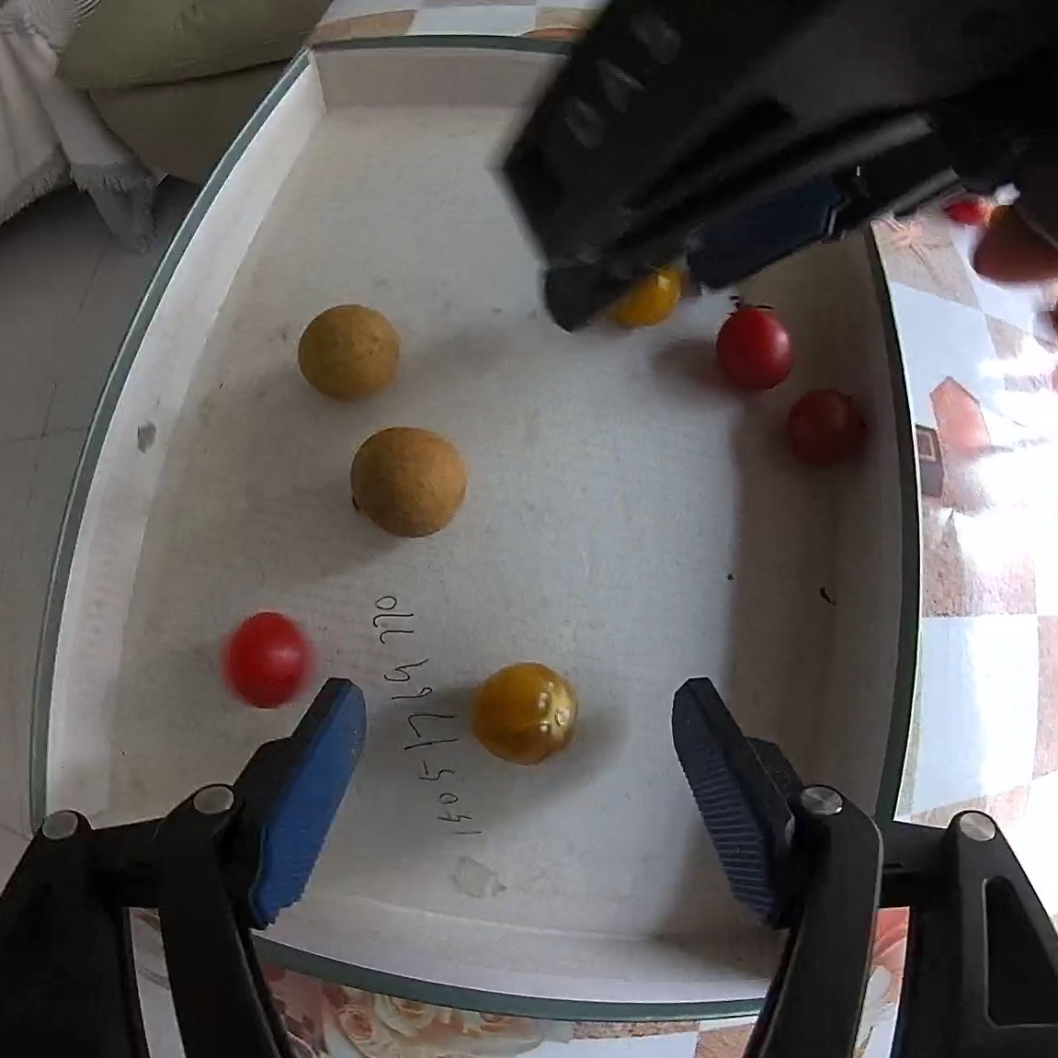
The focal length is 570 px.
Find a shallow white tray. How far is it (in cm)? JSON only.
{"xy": [210, 299], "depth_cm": 15.4}
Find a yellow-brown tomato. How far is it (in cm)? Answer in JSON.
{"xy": [525, 712], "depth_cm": 11.4}
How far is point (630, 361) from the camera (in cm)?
15.3
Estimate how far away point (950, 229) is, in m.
0.178
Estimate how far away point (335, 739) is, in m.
0.096
